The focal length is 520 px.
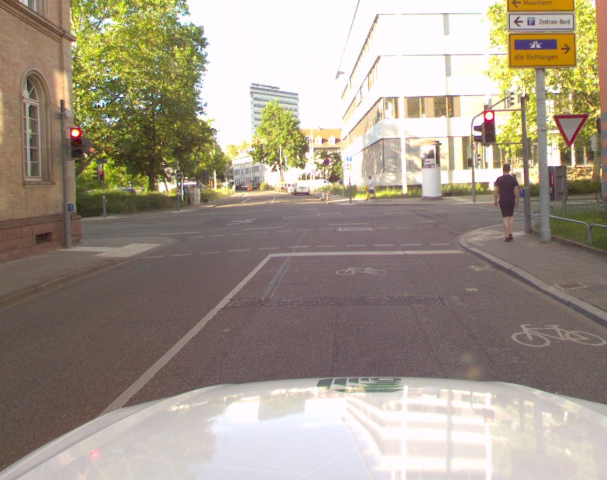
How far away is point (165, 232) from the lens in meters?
19.4

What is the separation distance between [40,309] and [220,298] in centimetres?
261

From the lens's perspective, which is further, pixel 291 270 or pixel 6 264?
pixel 6 264

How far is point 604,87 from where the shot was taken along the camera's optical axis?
1560 cm

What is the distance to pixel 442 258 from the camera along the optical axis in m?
10.4

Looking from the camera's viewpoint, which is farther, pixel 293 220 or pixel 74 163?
pixel 293 220

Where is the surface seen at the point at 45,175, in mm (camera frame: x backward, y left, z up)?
(-14353, 6727, 1741)

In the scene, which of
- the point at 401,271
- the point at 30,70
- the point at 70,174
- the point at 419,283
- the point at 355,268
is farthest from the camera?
the point at 70,174

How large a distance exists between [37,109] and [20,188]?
2.49m

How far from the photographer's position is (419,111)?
5019 centimetres

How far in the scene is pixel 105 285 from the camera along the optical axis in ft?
31.4

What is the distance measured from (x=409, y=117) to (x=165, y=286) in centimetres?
4526

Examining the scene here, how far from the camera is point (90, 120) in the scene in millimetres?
33804

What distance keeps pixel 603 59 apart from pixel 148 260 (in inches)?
589

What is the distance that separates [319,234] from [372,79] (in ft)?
129

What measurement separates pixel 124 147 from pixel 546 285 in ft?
143

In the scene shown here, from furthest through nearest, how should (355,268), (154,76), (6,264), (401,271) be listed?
(154,76), (6,264), (355,268), (401,271)

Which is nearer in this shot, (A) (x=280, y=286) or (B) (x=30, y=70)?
(A) (x=280, y=286)

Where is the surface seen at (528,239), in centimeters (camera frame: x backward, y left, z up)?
(-1161, -526, 1)

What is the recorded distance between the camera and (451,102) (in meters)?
45.6

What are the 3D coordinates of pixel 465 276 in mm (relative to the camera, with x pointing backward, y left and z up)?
(-8403, -2702, -582)

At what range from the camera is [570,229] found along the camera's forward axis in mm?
11118

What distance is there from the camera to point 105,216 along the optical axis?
33.9 m
